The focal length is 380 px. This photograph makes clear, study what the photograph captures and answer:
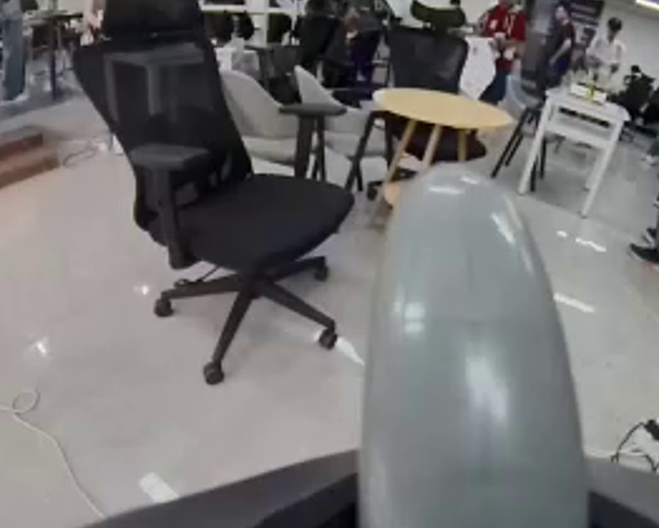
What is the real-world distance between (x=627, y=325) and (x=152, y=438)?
75.25 inches

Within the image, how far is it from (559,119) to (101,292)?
2.91 meters

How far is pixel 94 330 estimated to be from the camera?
52.11 inches

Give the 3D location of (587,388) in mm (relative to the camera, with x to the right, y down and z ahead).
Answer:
(914, 473, 1131)

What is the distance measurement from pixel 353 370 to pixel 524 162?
287.0 centimetres

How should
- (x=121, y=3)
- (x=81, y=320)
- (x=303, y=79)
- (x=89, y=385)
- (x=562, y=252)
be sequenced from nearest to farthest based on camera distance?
1. (x=121, y=3)
2. (x=89, y=385)
3. (x=81, y=320)
4. (x=303, y=79)
5. (x=562, y=252)

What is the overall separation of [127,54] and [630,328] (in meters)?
2.22

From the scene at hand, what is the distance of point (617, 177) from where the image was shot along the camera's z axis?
313.1cm

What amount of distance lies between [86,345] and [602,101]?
308.6cm

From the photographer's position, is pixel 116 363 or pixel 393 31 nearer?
pixel 116 363

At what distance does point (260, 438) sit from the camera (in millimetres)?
1039

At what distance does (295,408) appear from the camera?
3.669ft

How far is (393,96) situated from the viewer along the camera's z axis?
1500mm

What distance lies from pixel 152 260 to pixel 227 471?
1.04 meters

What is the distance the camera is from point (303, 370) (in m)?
1.23

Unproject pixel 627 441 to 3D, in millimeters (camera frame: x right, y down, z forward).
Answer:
(952, 615, 936)

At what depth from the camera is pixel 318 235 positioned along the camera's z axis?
3.611 feet

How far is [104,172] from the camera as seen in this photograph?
2420 mm

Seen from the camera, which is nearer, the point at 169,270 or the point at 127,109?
the point at 127,109

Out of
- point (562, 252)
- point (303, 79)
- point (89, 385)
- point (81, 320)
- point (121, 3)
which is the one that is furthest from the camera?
point (562, 252)

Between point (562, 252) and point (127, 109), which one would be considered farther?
point (562, 252)

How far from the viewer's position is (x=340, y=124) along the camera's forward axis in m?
1.64

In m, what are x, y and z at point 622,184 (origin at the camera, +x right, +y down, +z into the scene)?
(2.847, -0.803, 2.960)
